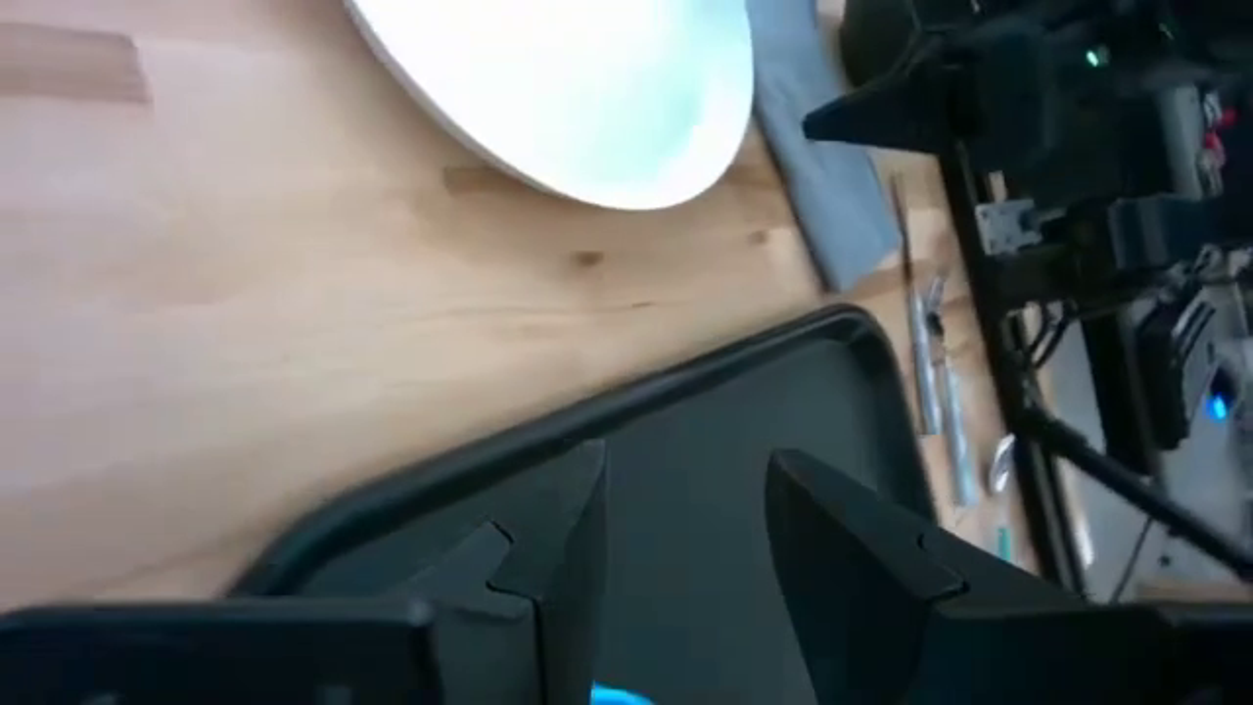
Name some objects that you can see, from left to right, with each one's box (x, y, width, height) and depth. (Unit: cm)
black tray: [233, 306, 701, 397]; 32.6 cm
white plate: [347, 0, 407, 210]; 34.6 cm
gray cloth: [746, 0, 155, 290]; 47.2 cm
silver metal utensil: [889, 174, 53, 261]; 54.8 cm
silver metal utensil: [924, 272, 57, 235]; 55.5 cm
silver metal utensil: [987, 435, 29, 60]; 60.1 cm

